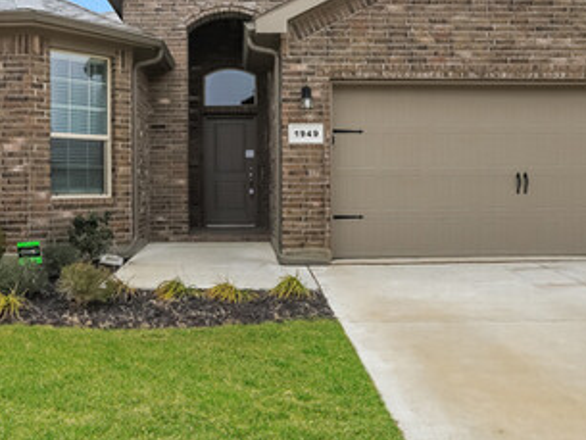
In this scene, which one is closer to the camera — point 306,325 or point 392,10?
point 306,325

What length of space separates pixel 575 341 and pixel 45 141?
6.26 meters

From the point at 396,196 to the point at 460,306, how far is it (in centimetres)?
280

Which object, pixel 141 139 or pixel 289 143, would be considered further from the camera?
pixel 141 139

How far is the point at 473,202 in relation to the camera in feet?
28.4

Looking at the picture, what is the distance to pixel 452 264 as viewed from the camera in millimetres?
8393

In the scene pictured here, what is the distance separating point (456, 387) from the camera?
12.8ft

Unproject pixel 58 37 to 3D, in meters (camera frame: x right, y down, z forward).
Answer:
(-3.08, -2.39, 7.47)

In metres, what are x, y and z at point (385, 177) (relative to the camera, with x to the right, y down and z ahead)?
(1.26, -0.60, 8.47)

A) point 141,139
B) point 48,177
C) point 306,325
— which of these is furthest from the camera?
point 141,139

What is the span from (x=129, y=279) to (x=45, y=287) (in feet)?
3.56

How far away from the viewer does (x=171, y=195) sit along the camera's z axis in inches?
426

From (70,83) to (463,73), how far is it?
5.34 metres

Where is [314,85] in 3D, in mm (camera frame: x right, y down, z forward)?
(261, -1821, 8036)

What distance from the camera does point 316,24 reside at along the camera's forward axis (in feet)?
26.4

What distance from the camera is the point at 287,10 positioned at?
7809 millimetres

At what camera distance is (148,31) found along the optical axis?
10.7m

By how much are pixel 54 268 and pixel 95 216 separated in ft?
4.01

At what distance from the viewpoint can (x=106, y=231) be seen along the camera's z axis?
777 cm

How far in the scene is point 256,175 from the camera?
1225cm

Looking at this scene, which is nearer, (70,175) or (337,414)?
(337,414)

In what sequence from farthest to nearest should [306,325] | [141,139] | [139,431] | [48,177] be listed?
[141,139] > [48,177] > [306,325] > [139,431]

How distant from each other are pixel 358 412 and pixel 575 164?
6.66m
